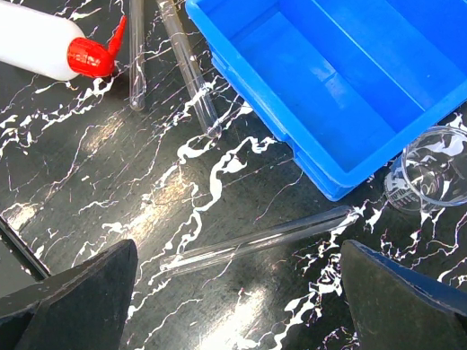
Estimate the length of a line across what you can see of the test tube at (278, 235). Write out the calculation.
Physical size ≈ 18.1 cm
Opposite edges: (160, 270), (350, 215)
Apparent size = √((350 - 160)² + (270 - 215)²) = 198 px
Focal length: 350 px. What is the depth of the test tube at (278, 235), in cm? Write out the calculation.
Depth = focal length · physical size / apparent size = 350 · 18.1 / 198 = 32.0 cm
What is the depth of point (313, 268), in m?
0.31
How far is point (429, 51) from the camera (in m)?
0.32
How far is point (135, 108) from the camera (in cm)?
35.7
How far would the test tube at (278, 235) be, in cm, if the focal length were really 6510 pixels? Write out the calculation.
Depth = focal length · physical size / apparent size = 6510 · 18.1 / 198 = 595.1 cm
